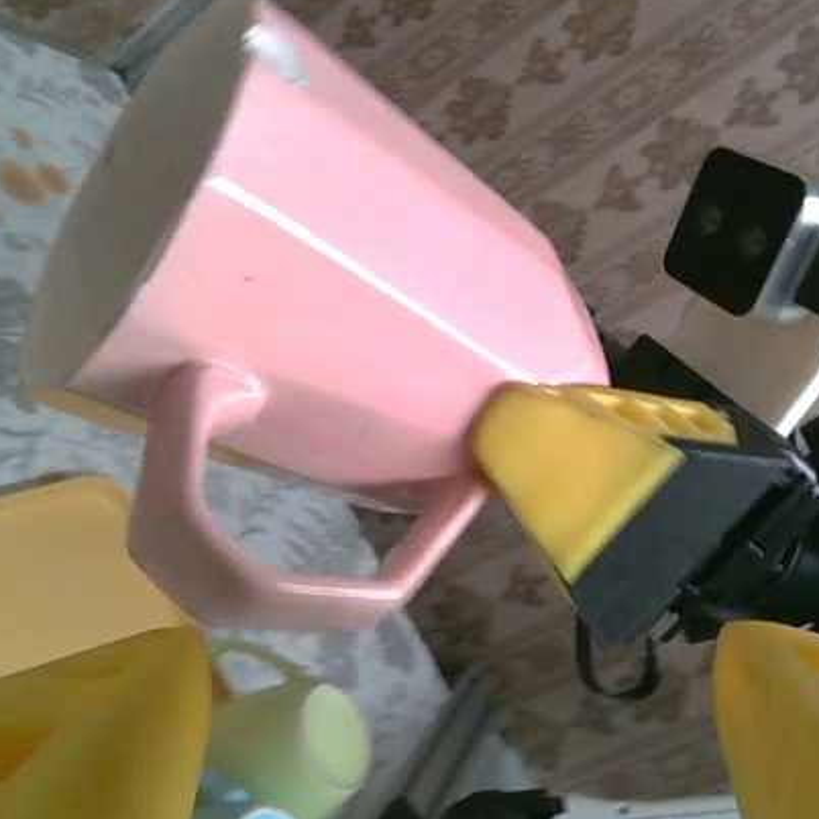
### Coming at the yellow mug near <292, 744> from the side nearest the gripper: is that from the left or right in the image?
right

### Would a stick that only spans the distance from the camera to the pink mug near <288, 288> be long enough to touch the yellow mug near <292, 744> from the camera?
no

### If someone wrongly assumed the yellow mug near <292, 744> and the pink mug near <288, 288> were equally far from the camera, would they underestimate or overestimate how big the yellow mug near <292, 744> is compared with the pink mug near <288, 288>?
underestimate

